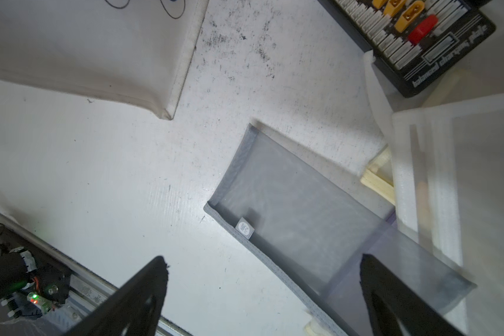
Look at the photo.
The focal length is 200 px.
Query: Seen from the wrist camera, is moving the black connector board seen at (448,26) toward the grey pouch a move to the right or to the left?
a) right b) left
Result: b
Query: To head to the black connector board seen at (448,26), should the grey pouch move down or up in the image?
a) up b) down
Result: a
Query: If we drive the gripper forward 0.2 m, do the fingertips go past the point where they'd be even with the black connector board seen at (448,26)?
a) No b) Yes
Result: b
